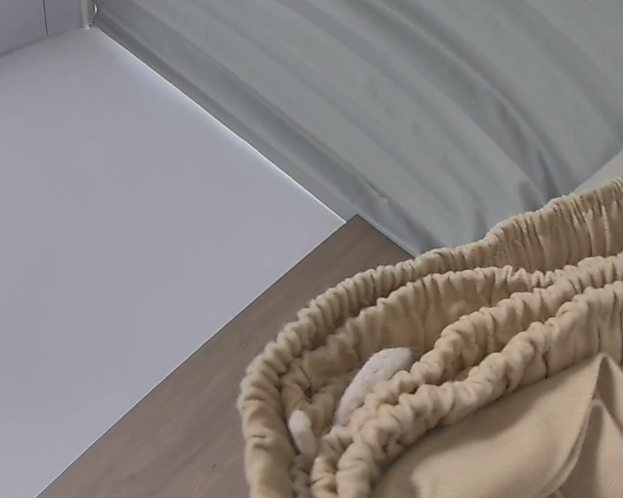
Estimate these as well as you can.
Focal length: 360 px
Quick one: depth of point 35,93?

1481 mm

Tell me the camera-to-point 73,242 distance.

1109 mm

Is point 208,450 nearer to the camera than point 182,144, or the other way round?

Point 208,450

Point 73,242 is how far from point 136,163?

423 mm

